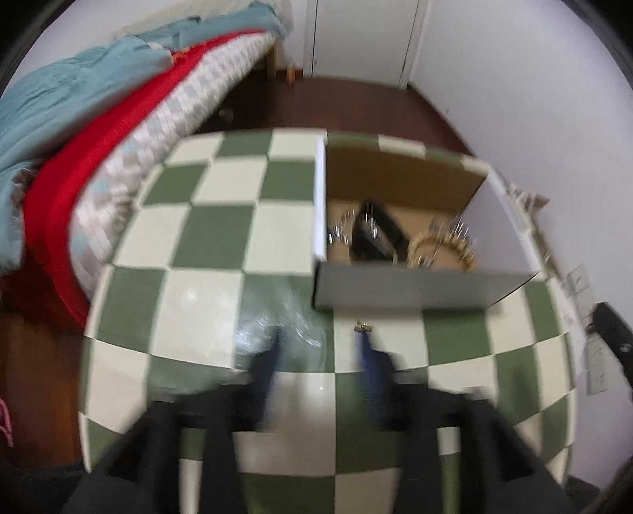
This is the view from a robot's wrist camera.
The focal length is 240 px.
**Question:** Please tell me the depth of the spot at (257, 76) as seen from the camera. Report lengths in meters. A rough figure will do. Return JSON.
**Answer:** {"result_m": 1.60}

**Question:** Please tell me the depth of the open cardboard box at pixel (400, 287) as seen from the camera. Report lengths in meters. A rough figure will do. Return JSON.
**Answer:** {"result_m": 0.16}

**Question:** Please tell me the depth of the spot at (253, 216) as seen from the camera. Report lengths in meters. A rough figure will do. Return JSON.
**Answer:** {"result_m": 0.23}

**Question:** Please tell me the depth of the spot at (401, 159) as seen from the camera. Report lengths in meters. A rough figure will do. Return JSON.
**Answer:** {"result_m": 0.20}

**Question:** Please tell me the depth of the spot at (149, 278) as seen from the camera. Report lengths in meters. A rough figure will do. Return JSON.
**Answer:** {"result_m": 0.19}

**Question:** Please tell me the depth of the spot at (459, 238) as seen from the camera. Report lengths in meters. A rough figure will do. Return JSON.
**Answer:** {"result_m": 0.24}

